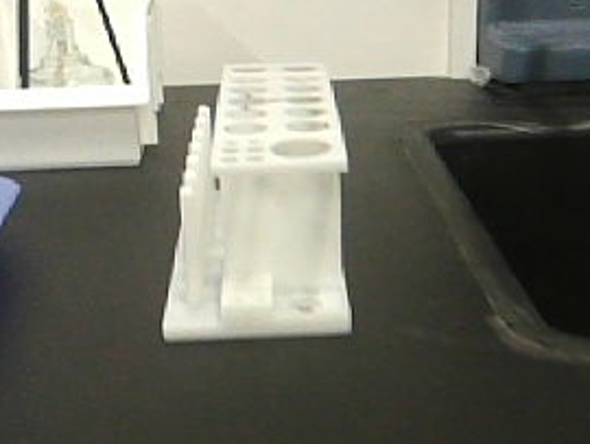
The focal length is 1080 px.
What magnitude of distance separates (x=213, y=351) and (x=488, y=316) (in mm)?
152

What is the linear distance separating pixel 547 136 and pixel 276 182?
16.68 inches

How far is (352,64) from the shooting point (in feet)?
3.66

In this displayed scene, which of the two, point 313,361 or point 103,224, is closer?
point 313,361

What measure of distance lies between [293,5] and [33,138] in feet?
1.17

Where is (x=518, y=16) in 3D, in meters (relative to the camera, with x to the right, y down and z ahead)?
(0.223, -0.203, 1.079)

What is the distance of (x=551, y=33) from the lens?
1.05m

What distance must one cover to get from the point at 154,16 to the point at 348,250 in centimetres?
35.6

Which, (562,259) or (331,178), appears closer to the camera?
(331,178)

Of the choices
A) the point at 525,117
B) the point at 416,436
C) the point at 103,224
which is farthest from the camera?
the point at 525,117

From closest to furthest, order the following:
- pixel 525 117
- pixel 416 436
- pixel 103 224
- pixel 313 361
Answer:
pixel 416 436 → pixel 313 361 → pixel 103 224 → pixel 525 117

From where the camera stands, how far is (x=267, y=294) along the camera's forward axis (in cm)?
57.8

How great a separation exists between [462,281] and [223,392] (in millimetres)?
181

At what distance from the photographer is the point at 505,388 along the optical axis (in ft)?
1.68

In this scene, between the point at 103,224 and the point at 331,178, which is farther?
the point at 103,224

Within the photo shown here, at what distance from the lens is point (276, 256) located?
587mm

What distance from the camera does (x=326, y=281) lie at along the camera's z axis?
592 mm

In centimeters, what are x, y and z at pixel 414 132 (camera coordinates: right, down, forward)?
(10.2, -7.6, 92.1)

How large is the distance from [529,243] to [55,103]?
1.392ft

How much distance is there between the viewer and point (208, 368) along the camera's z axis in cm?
54.0

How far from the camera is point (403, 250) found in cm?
67.6

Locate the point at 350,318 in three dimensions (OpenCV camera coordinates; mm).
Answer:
(30, 52, 574)

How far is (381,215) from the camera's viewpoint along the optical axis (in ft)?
2.41
